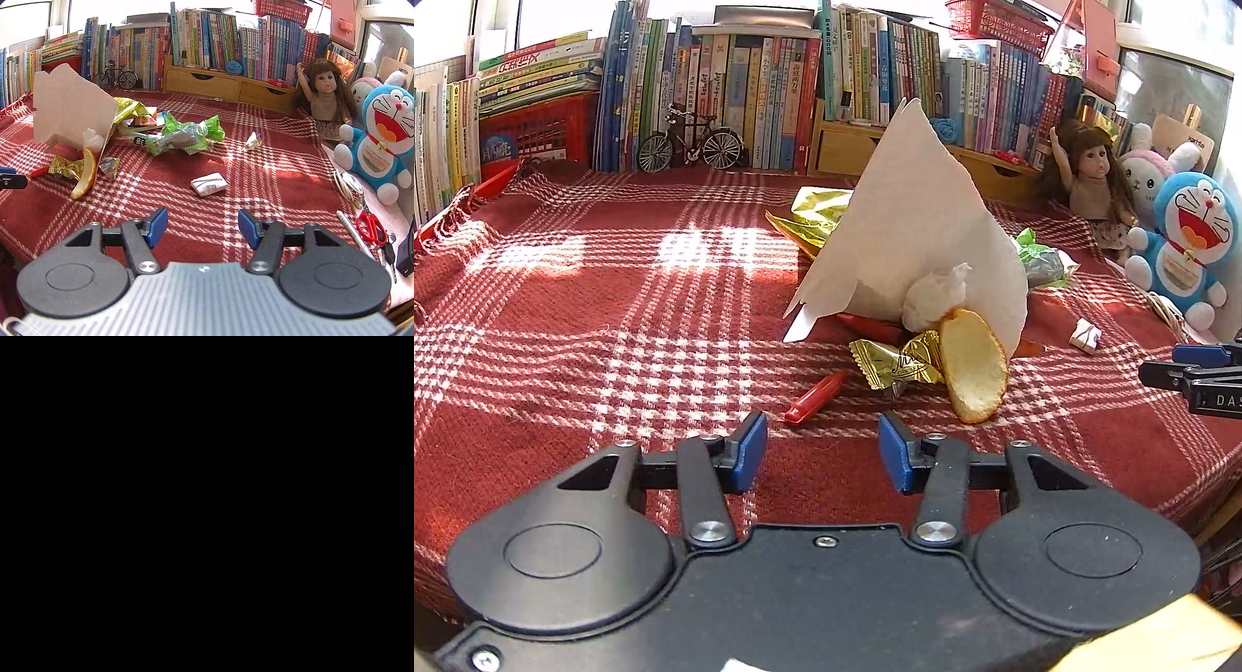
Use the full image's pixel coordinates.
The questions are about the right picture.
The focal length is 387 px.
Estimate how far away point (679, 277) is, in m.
0.28
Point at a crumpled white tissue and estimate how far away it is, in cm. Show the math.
Location: (934, 297)
Opposite edges: (922, 277), (949, 313)
Size in pixels = √((949 − 922)² + (313 − 277)²) = 45 px
Physical size ≈ 2.9 cm
Depth = focal length × physical size / size in pixels = 387 × 2.9 / 45 = 24.9 cm
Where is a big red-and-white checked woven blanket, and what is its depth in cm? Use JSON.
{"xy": [569, 321], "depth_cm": 22.3}
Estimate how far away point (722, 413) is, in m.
0.19
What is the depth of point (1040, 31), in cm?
51.2
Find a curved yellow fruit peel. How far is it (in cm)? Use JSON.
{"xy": [973, 372], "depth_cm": 22.7}
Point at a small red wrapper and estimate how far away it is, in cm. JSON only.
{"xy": [816, 400], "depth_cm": 19.8}
